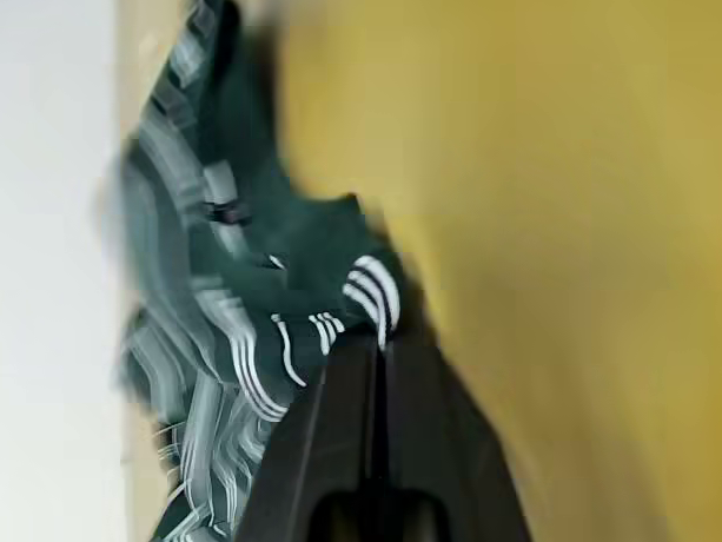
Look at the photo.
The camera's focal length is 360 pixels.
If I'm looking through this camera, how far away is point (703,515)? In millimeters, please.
Approx. 64 millimeters.

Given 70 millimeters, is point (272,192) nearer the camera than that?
Nope.

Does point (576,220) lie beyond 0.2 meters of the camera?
Nope.

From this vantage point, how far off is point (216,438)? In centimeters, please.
Approx. 17.5 centimeters.

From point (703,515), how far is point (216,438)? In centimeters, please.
Approx. 18.3 centimeters.

